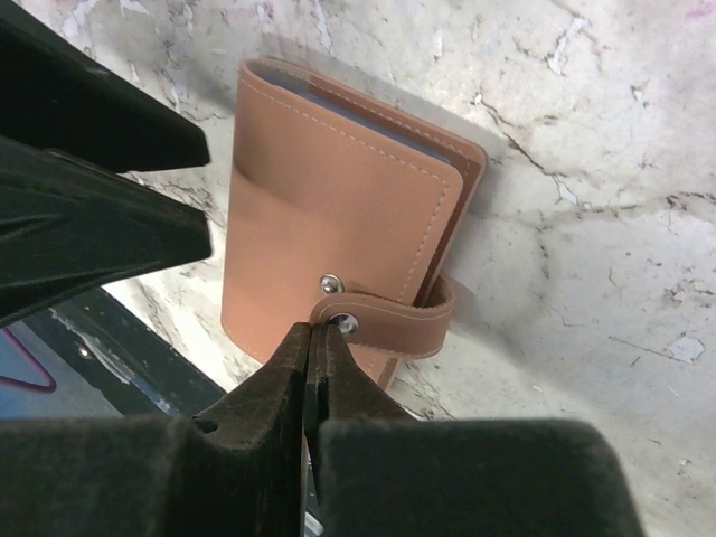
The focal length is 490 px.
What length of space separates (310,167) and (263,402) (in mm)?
75

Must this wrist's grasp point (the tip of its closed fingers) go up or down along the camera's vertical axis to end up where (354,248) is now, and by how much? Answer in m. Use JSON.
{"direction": "up", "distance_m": 0.025}

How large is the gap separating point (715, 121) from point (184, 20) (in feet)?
0.515

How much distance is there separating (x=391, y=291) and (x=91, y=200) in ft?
0.266

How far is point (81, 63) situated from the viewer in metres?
0.122

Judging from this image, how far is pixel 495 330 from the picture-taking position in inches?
5.98

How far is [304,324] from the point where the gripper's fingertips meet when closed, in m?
0.010

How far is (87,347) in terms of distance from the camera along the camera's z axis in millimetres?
345

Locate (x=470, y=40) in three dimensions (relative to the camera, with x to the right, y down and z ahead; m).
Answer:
(0.027, -0.055, 0.118)

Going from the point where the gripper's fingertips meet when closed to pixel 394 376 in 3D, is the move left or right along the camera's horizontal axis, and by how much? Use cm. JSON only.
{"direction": "right", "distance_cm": 2.6}

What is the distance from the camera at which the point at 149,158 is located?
0.144 meters

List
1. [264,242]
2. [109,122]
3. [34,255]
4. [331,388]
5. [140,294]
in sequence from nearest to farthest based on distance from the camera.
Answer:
[331,388] → [34,255] → [109,122] → [264,242] → [140,294]

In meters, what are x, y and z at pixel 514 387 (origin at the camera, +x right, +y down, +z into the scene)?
(0.050, 0.038, 0.157)

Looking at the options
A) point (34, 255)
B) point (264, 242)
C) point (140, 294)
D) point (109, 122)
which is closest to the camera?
point (34, 255)

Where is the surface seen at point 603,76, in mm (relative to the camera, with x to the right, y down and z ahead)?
(53, -42, 107)

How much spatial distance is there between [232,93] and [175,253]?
0.071 m

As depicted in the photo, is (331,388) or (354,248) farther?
(354,248)

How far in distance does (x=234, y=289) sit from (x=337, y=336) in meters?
0.069

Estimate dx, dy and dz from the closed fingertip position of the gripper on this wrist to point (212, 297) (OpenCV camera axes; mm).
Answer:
(-57, -6, 82)

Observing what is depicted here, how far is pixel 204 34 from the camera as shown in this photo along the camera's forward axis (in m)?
0.162

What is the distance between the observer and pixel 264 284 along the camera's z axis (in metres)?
0.170

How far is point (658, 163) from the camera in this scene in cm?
10.9

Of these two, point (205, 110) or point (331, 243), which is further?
point (205, 110)

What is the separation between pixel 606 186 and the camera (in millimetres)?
117

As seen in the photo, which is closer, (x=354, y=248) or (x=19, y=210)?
(x=19, y=210)

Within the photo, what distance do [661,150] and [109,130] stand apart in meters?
0.140

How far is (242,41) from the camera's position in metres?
0.155
